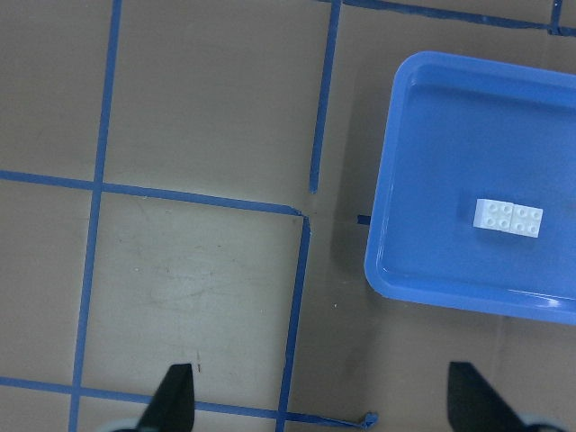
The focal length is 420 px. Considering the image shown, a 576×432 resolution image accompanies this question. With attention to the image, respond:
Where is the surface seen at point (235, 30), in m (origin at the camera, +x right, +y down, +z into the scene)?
(-0.061, -0.208, 0.462)

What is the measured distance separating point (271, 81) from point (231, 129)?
6.9 cm

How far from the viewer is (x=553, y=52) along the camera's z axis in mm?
466

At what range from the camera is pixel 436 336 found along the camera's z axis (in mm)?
484

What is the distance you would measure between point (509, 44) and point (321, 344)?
1.312ft

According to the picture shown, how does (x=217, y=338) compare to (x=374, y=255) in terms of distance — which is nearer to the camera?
(x=374, y=255)

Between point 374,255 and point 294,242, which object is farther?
point 294,242

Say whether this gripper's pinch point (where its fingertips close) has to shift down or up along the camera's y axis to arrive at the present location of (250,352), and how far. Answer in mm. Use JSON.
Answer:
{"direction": "down", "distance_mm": 99}

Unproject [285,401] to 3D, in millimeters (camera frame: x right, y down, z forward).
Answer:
(-5, 215, 487)

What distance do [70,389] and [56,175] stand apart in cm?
24.8

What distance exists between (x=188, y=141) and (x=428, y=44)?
11.39 inches

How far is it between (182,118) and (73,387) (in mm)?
336

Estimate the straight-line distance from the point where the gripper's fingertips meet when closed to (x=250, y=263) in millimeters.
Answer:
323

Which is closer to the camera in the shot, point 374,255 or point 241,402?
point 374,255

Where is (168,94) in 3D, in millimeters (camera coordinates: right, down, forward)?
(-136, -138, 466)

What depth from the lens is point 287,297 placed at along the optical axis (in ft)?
1.575

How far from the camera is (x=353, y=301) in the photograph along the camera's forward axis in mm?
481

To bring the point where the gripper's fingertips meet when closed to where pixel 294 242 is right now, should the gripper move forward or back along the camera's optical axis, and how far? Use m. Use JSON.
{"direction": "forward", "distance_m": 0.316}

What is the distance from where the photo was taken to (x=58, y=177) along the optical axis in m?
0.470

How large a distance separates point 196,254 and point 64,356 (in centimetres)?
19.5

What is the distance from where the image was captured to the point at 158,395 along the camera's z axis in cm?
12.1

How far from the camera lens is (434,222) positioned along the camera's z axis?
0.475 m

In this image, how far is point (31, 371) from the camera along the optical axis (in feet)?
1.583

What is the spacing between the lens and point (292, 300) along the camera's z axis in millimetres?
480

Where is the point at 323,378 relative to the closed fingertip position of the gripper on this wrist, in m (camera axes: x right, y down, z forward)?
(0.026, 0.130, 0.326)
